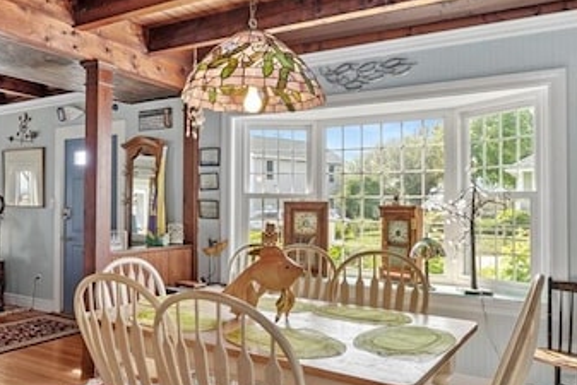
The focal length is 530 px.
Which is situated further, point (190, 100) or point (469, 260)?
point (469, 260)

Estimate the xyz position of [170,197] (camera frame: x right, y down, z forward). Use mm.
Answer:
(-1092, 48, 4791)

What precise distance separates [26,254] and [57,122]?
1.57 meters

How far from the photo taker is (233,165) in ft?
14.6

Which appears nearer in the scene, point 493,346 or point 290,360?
point 290,360

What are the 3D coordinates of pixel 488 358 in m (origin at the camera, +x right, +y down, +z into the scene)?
(1.26, 1.06, 3.47)

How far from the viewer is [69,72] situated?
3.92 meters

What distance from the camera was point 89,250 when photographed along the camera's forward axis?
360 cm

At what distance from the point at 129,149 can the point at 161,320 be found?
382 centimetres

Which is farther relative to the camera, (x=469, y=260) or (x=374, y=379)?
(x=469, y=260)

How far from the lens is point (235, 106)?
2.42 m

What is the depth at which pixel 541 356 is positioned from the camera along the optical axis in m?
2.92

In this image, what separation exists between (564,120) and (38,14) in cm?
324

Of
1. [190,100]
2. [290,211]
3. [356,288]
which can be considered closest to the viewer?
[190,100]

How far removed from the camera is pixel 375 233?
13.4ft

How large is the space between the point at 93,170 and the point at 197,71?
71.3 inches

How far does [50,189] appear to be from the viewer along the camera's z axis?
18.5 feet

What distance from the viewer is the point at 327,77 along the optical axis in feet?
13.4

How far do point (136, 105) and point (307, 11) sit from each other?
7.73ft

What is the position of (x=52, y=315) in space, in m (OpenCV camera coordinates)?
(-2.49, 1.30, 5.40)

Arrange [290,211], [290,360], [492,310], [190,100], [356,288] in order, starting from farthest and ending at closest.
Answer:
[290,211] > [492,310] > [356,288] > [190,100] > [290,360]

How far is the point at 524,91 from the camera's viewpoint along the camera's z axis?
11.4 ft

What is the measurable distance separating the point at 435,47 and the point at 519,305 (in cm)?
177
